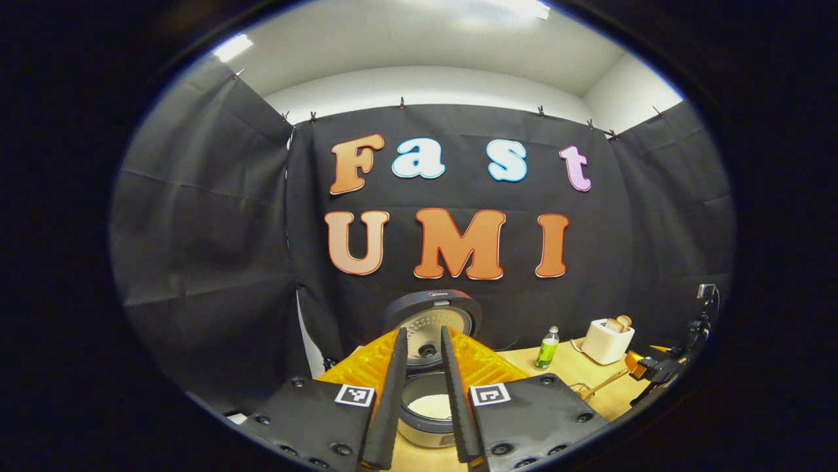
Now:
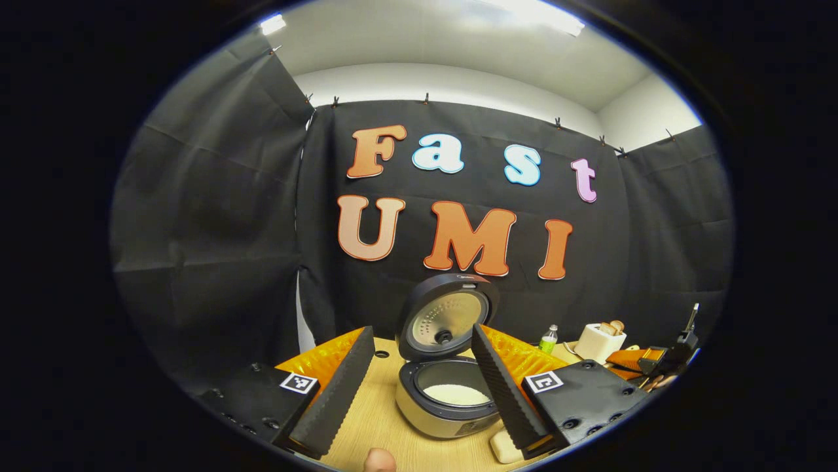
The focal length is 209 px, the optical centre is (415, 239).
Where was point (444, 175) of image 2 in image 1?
[426, 181]
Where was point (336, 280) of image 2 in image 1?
[334, 295]
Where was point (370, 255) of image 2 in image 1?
[362, 269]
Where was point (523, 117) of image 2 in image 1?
[503, 110]
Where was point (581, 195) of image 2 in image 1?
[574, 184]
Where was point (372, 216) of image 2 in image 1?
[359, 231]
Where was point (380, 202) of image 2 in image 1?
[364, 216]
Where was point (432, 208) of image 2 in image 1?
[416, 217]
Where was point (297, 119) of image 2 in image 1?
[276, 140]
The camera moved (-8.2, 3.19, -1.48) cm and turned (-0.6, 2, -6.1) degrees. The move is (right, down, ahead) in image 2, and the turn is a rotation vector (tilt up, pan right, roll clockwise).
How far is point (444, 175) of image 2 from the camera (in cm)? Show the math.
In image 1: (426, 181)
Lens distortion: too large to triangulate
Depth ≈ 87.1 cm
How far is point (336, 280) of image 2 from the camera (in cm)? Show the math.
In image 1: (334, 295)
Lens distortion: too large to triangulate
Depth ≈ 97.9 cm
